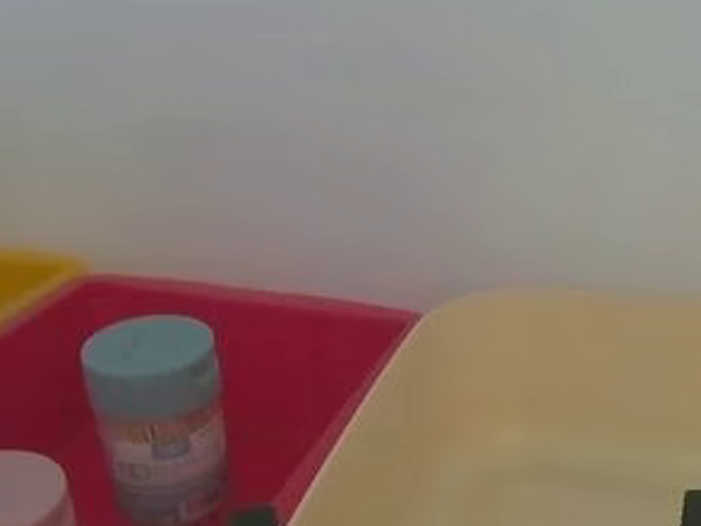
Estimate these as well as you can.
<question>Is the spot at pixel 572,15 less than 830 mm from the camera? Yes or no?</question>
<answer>Yes.</answer>
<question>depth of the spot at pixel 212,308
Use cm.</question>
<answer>~43.6 cm.</answer>
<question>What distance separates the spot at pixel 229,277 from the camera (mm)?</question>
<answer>~496 mm.</answer>
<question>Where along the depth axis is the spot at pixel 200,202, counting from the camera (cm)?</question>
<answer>~48.8 cm.</answer>
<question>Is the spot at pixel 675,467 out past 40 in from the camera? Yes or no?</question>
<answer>No.</answer>
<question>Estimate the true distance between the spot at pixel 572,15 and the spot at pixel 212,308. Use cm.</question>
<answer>~20.1 cm.</answer>
